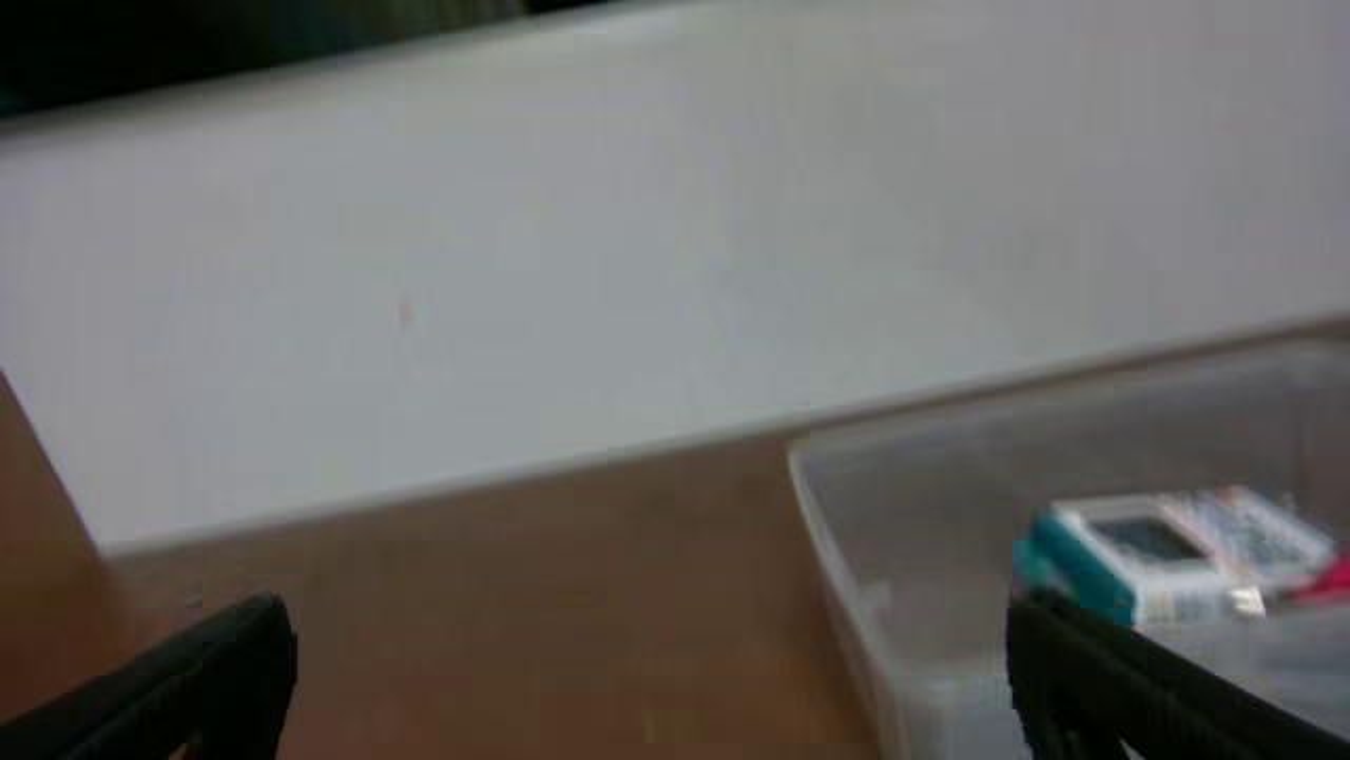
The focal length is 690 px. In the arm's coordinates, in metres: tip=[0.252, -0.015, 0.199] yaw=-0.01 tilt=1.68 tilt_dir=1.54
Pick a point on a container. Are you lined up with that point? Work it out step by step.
Container: at (924, 486)
Where the gripper would land if it went straight down: below the image
Offset right in the image ≈ 0.123 m
Offset up in the image ≈ 0.281 m
Image right, in the arm's axes = (cos(yaw), sin(yaw)) = (cos(-0.01), sin(-0.01)) = (1.000, -0.010)
Image up, in the arm's axes = (-sin(yaw), cos(yaw)) = (0.010, 1.000)
Move = offset right · image right + offset up · image up = 0.123 · (1.000, -0.010) + 0.281 · (0.010, 1.000) = (0.126, 0.280) m
Goal = tip + move = (0.252, -0.015) + (0.126, 0.280) = (0.378, 0.265) m
Distance to move = √(0.126² + 0.280²) = 0.307 m
Lined up (within 0.02 m)? 0.307 ≥ 0.02, so no
